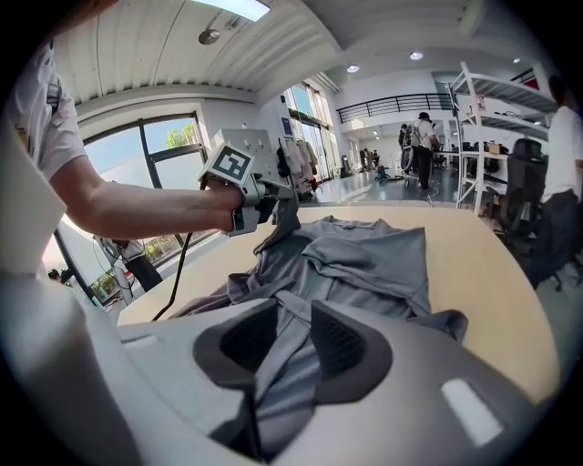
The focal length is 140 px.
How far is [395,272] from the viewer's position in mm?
219

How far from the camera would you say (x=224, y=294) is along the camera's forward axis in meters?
0.27

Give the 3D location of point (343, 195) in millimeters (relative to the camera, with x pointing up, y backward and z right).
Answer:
(825, -2855, 1125)

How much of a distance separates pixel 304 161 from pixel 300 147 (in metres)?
0.35

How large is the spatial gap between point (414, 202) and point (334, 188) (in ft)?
7.64

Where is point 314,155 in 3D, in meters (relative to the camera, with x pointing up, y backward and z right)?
(1.988, -3.221, 0.568)

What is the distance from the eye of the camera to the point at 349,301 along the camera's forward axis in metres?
0.20

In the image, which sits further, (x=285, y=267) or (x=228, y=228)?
(x=285, y=267)

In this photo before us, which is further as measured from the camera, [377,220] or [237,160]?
[377,220]

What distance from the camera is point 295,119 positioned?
370.9 centimetres

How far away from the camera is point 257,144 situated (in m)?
1.98

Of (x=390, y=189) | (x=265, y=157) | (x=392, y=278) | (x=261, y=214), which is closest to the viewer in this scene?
(x=392, y=278)

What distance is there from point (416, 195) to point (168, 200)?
118.29 inches

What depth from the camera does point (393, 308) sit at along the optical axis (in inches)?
6.52

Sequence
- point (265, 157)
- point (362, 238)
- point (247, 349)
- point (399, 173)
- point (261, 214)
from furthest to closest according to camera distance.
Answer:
point (399, 173), point (265, 157), point (362, 238), point (261, 214), point (247, 349)

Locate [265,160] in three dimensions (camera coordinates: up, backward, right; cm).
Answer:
(122.4, -215.0, -45.6)

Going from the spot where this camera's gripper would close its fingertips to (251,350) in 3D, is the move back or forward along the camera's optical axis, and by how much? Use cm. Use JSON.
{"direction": "back", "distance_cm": 3.4}

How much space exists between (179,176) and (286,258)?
2455mm

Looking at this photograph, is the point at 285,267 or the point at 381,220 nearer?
the point at 285,267

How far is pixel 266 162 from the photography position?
2171 mm

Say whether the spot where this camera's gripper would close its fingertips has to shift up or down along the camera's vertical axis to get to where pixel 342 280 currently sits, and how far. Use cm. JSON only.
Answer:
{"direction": "down", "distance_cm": 3.9}

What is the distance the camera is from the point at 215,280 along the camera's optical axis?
1.173 ft

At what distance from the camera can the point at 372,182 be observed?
11.637 ft

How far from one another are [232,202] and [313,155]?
3600 millimetres

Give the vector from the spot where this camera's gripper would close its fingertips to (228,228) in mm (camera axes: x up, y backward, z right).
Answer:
(60, -128, -109)

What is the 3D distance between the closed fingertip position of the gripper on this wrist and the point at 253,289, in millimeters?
179

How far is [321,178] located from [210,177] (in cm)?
550.4
